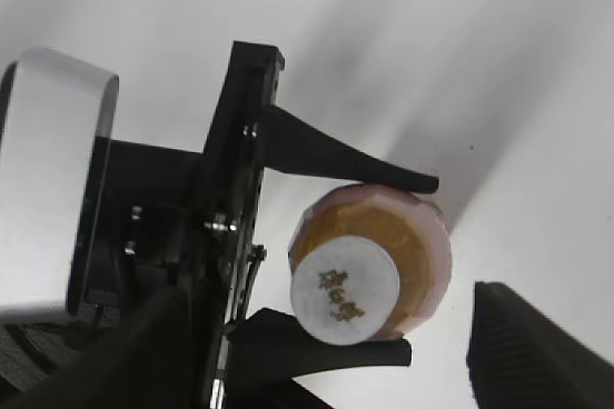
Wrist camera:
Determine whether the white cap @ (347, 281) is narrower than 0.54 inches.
no
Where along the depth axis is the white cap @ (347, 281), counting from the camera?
approx. 151 millimeters
